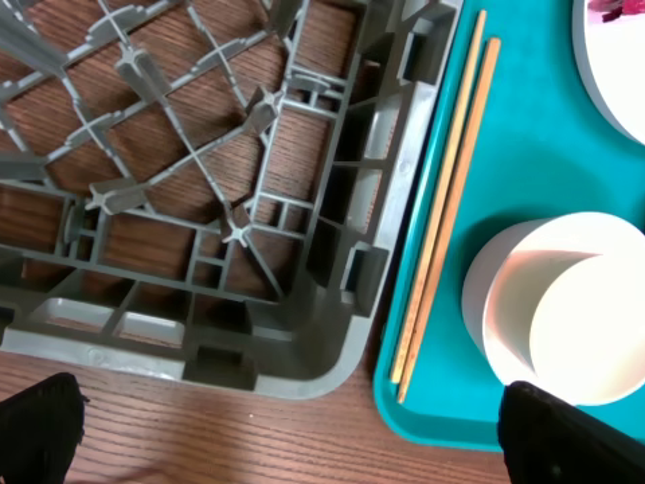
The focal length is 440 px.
Find the distance between the spot at (258,413) and the camera. In centimetres, please. Round it.
28

What's the straight distance from the spot at (247,304) over to the spot at (269,260), in centimetres? Round it.
3

Could you estimate how far the spot at (247,304) is from the camera, in centimetres? Round it.
24

Report the depth value at the spot at (618,85). In centimetres, please. Round it.
29

